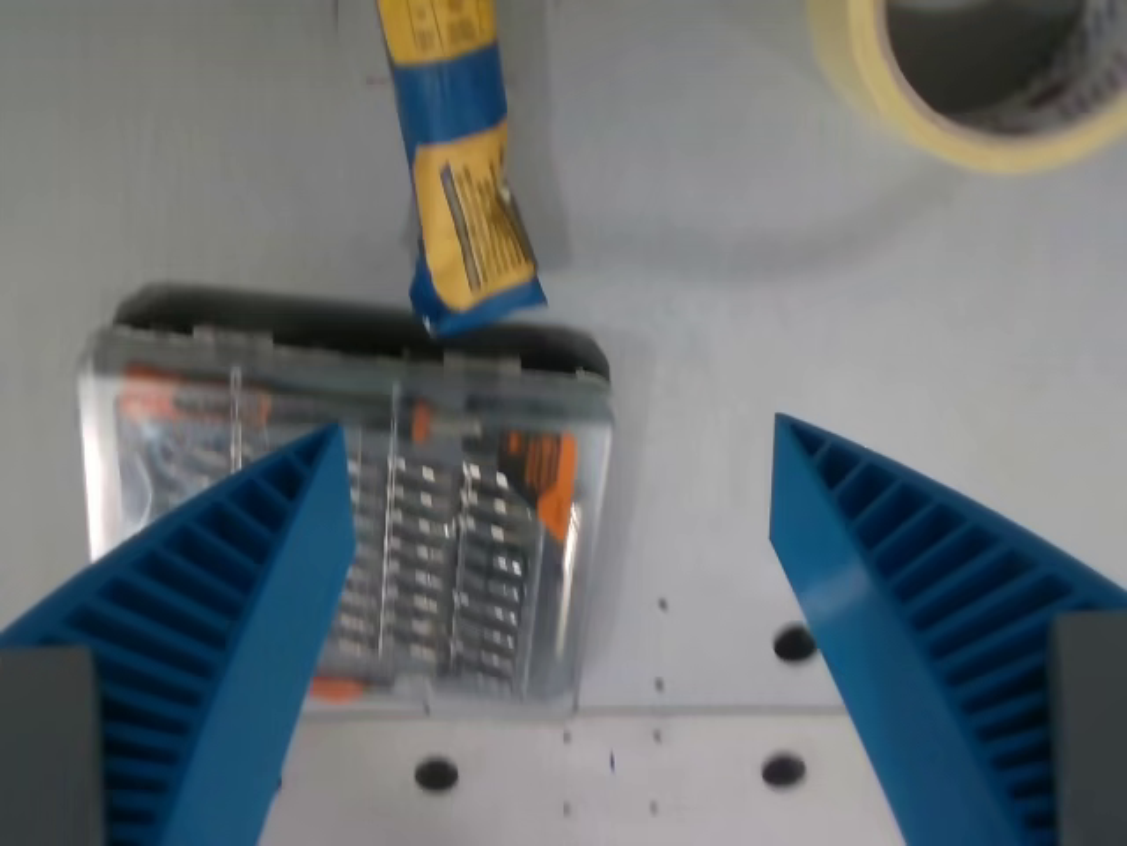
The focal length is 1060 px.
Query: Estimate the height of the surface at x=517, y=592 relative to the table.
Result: about 0.022m
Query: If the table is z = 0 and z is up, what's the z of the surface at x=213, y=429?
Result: about 0.021m
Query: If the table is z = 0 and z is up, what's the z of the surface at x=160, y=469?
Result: about 0.021m
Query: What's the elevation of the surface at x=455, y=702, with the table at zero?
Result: about 0.020m
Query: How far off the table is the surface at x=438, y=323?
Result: about 0.027m
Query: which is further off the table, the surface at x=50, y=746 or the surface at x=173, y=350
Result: the surface at x=50, y=746
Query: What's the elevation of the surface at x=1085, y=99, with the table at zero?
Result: about 0.036m
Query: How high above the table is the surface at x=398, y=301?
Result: about 0.000m
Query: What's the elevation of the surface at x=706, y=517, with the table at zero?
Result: about 0.000m
